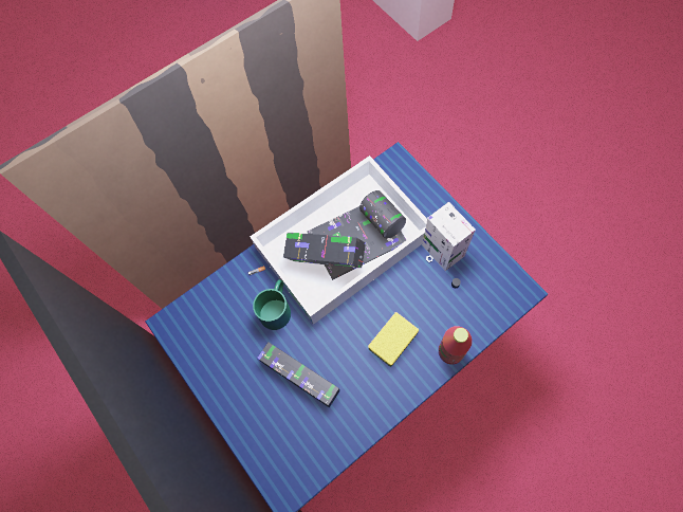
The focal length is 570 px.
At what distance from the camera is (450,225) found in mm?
1323

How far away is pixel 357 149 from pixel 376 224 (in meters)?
0.967

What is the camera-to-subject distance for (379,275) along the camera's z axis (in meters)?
1.462

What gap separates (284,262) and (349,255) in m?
0.208

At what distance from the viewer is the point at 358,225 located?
1.505 meters

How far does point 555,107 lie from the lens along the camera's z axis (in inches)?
93.36

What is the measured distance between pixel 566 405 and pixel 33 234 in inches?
81.78

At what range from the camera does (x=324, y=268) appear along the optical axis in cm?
147.7

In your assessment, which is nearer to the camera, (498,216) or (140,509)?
(140,509)

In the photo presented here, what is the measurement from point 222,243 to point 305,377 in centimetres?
76.7

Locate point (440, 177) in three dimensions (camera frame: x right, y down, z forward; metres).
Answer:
(0.398, -0.317, 2.275)

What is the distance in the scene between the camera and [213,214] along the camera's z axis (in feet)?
5.831

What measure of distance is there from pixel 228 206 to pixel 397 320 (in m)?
0.710

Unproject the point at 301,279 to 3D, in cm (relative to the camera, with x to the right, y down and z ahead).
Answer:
(-10.1, 6.0, 146.8)

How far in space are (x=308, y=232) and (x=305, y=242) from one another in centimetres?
9.9

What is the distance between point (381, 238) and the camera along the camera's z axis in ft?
4.882

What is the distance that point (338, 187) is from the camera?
4.978ft

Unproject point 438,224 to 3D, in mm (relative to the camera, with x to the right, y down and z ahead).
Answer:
(226, -73, 1326)

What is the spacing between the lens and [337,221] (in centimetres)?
151.2
